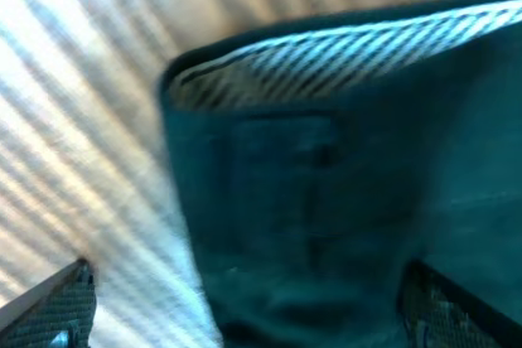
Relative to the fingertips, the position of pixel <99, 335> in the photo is lower.
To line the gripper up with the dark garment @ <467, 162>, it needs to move 1.8 in right.
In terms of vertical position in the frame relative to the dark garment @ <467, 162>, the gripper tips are further down.
